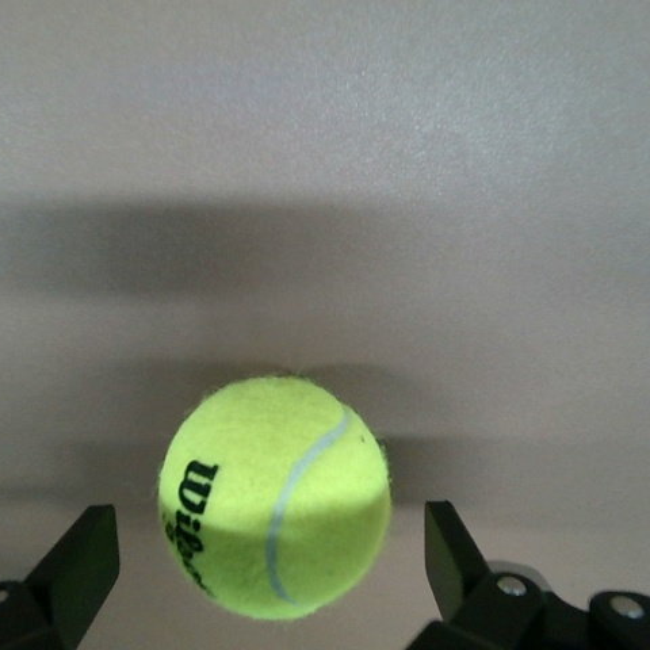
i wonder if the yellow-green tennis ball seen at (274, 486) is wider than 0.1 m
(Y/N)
N
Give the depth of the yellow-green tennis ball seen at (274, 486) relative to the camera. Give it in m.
0.13
